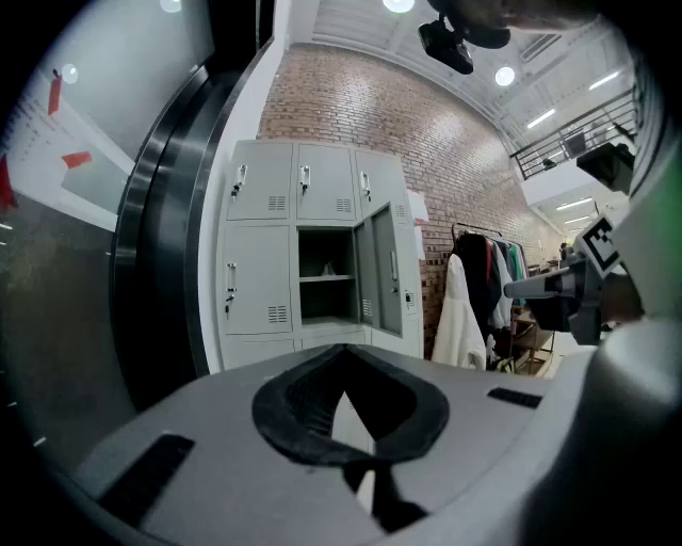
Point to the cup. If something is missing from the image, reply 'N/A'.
N/A
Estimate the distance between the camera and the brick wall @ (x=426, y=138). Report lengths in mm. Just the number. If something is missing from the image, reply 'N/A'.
1557
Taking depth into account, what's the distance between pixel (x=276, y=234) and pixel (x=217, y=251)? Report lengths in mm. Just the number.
240
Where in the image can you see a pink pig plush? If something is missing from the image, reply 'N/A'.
N/A
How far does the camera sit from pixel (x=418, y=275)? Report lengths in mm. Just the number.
758
